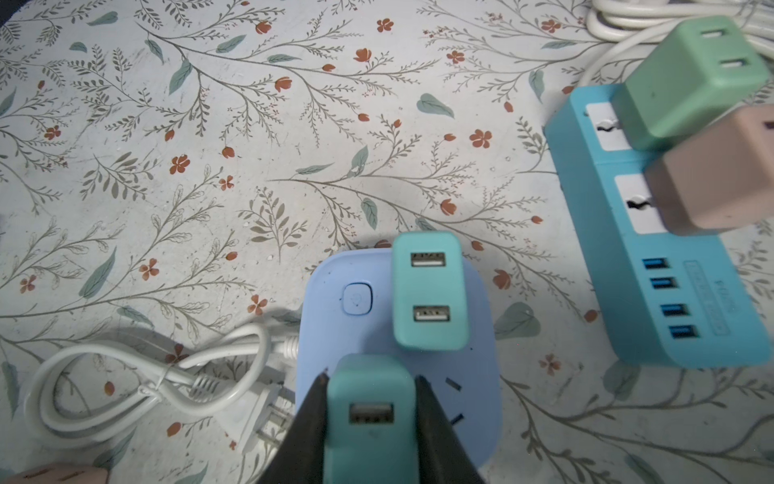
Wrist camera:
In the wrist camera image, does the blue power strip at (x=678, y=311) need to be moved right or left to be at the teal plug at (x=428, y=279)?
left
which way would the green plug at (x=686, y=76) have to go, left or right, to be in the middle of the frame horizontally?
left
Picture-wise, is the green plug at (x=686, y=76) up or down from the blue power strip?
up
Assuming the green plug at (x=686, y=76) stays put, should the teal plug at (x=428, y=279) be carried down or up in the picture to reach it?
up
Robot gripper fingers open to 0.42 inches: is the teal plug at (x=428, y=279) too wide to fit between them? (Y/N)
Y
